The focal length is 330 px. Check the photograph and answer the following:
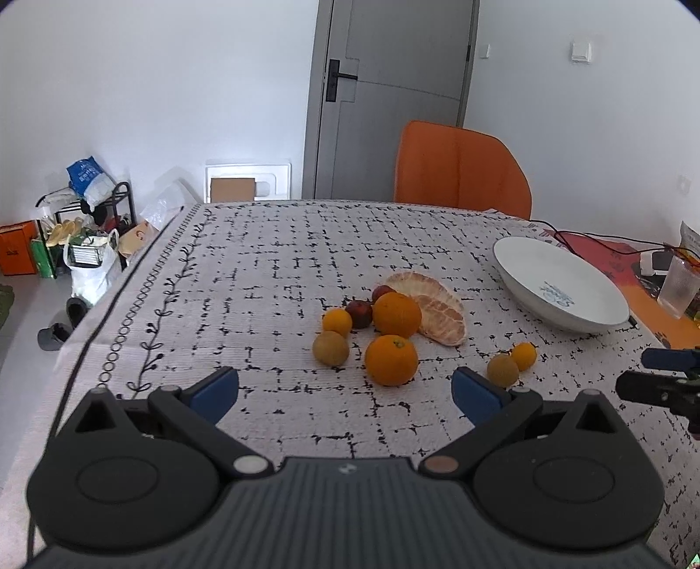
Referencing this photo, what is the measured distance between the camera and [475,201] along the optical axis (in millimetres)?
884

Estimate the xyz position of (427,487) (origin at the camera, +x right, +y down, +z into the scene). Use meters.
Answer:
(0.015, 0.037, 0.052)

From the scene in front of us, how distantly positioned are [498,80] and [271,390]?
5.700 feet

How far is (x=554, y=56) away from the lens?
33.56 inches

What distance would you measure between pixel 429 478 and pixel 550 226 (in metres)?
0.80

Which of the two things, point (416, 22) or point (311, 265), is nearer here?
point (311, 265)

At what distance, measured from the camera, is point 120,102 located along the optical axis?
121.0 centimetres

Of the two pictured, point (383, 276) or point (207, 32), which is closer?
point (383, 276)

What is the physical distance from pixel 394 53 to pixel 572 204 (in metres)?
1.17

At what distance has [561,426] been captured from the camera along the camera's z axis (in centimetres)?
6.5

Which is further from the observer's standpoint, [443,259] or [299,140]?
[299,140]

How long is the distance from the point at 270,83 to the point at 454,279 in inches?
60.13

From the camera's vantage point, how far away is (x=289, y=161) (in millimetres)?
1629

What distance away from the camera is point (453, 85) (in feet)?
4.93

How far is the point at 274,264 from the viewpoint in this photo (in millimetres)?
358

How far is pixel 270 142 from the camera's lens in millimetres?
1548

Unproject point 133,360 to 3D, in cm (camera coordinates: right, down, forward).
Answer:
(-17.1, 5.5, 21.8)

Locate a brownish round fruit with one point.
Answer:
[330,348]
